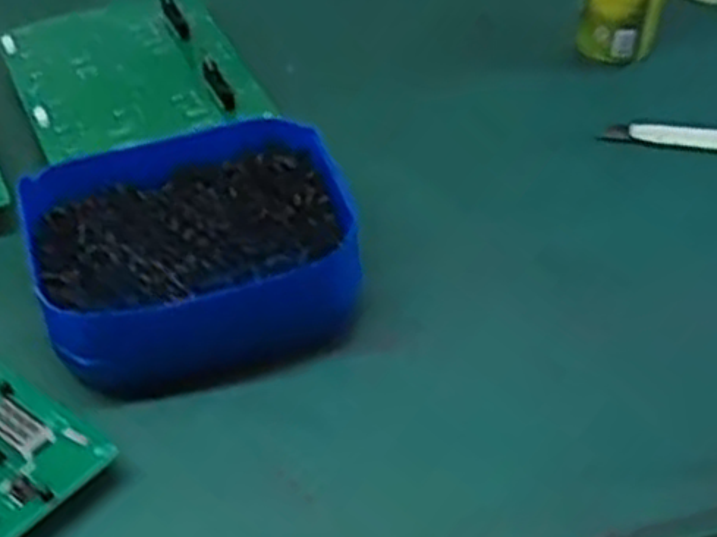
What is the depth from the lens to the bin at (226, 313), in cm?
61.2
